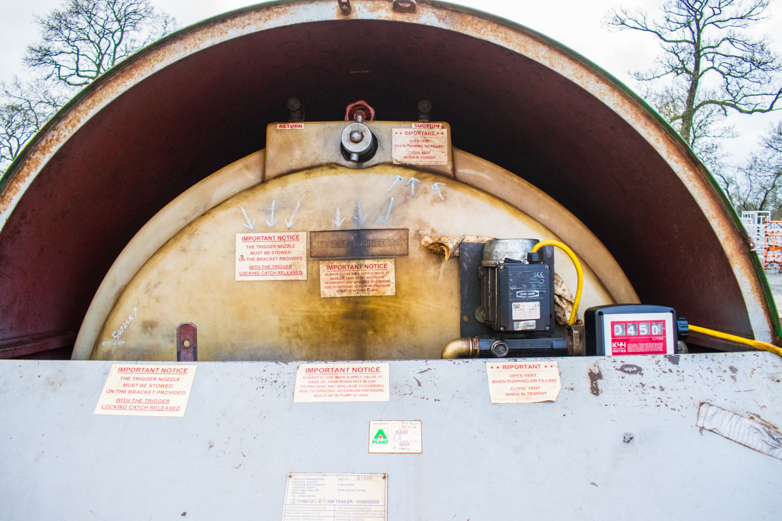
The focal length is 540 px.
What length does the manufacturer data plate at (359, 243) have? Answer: 20.3 cm.
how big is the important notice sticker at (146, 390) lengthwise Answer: 14.8 cm.
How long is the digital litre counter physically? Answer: 17.5 cm.
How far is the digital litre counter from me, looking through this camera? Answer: 94.1 cm.
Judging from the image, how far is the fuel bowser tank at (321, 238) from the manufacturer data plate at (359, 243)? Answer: 8.0 cm.
